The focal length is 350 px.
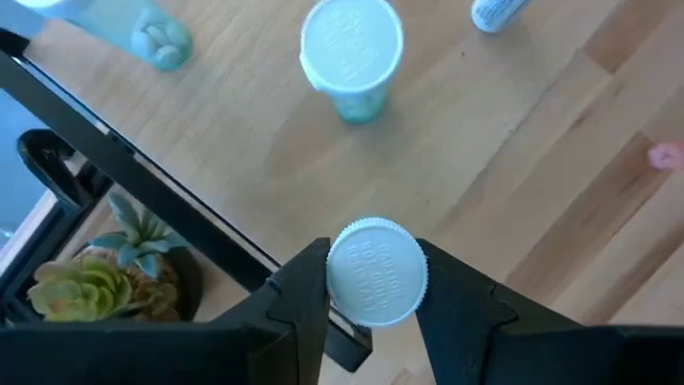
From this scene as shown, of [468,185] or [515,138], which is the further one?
[515,138]

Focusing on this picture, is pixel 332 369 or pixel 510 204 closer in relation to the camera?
pixel 510 204

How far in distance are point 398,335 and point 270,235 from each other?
198 millimetres

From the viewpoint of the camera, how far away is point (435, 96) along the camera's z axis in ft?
0.48

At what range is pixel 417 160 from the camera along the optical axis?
0.15m

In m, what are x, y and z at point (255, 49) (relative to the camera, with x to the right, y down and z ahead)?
(-0.038, -0.063, 0.150)

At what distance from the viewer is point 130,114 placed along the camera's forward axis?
15.6 centimetres

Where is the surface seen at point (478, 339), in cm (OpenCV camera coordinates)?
(2.5, 2.6, 6.3)

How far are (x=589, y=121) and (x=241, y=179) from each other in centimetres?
28.1

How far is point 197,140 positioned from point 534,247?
271 mm

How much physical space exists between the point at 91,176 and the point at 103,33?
0.23 m

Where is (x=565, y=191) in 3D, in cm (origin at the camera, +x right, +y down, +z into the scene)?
(18.3, -0.3, 28.3)

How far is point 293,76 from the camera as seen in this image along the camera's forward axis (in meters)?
0.15

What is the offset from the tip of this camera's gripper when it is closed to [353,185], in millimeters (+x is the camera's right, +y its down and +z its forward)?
(-6, -23, 40)

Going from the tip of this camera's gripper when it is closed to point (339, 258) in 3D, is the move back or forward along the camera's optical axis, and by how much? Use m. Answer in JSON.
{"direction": "back", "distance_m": 0.022}

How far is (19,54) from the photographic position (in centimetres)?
15.6

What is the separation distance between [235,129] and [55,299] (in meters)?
0.19

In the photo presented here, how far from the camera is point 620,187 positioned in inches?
11.02

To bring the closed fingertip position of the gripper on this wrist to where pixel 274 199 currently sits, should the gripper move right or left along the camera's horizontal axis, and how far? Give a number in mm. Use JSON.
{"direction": "left", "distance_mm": 41}

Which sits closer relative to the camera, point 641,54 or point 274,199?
point 274,199

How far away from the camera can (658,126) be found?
0.28 m

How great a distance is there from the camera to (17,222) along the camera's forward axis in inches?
12.71

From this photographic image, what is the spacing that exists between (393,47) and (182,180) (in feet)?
0.37

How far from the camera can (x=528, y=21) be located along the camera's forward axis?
140 millimetres

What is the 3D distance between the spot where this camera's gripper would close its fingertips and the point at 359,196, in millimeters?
44
